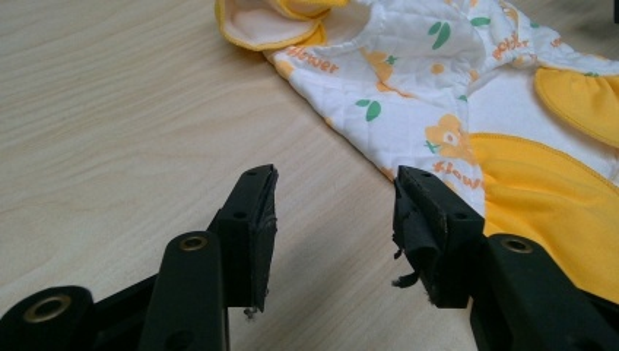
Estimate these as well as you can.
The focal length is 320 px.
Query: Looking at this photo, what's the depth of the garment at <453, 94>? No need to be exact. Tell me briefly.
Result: Measured from the camera, the garment at <453, 94> is 7 inches away.
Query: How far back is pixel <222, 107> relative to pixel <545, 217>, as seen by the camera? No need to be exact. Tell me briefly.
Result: Measured from the camera, pixel <222, 107> sits behind pixel <545, 217> by 1 inch.
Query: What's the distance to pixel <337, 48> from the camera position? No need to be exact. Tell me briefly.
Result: Looking through the camera, pixel <337, 48> is about 7 inches away.
